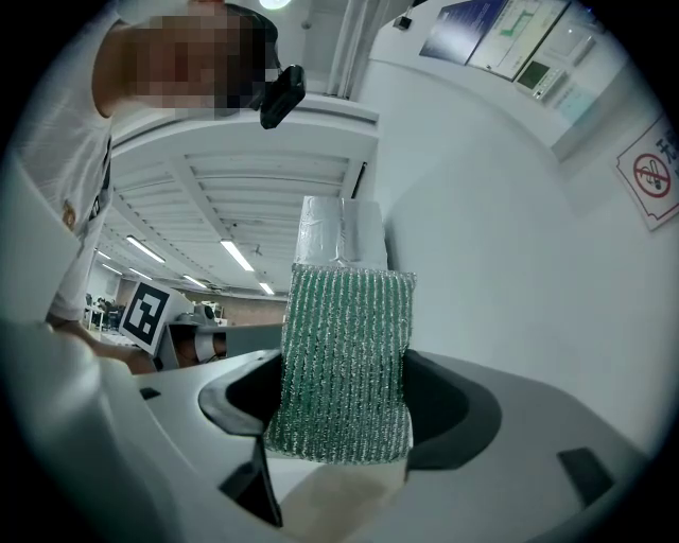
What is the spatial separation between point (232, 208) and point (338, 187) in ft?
4.822

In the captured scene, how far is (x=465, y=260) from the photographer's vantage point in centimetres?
33.3

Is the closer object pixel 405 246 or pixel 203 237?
pixel 405 246

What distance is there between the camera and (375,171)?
3.326ft

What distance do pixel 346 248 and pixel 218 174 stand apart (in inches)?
73.04

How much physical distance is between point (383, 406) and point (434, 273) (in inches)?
17.47

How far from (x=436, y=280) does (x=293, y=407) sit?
46.5cm

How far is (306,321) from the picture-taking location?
102 mm

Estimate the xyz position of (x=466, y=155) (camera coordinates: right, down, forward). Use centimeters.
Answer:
(33.4, -31.0, 30.8)

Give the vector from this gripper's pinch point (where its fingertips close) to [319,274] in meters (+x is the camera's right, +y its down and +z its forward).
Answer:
(-0.008, -0.051, 0.005)

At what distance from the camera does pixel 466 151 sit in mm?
305

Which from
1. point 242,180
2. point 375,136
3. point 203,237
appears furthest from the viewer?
point 203,237

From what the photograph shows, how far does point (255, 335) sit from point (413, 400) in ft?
0.451

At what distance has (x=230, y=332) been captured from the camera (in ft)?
0.403

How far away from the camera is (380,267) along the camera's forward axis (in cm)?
59.5

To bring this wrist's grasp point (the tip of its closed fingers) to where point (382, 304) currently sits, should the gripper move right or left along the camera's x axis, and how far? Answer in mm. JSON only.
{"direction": "right", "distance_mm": 34}

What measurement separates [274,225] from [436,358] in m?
2.532

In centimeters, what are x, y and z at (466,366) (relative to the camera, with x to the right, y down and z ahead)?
(6.3, 4.8, 6.1)

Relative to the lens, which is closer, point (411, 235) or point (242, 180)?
point (411, 235)

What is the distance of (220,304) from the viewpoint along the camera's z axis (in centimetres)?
473.8

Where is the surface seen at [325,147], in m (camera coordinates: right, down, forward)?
(-0.120, -0.925, 1.029)

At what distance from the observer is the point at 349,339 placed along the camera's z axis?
9.5cm

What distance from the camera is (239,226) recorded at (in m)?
2.226

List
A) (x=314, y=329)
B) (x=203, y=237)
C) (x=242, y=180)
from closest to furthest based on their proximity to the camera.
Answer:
(x=314, y=329) → (x=242, y=180) → (x=203, y=237)

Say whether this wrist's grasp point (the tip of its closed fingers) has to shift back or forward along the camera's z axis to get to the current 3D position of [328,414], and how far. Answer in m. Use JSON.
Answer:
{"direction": "back", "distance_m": 0.030}

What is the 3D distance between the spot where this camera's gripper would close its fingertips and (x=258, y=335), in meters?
0.077
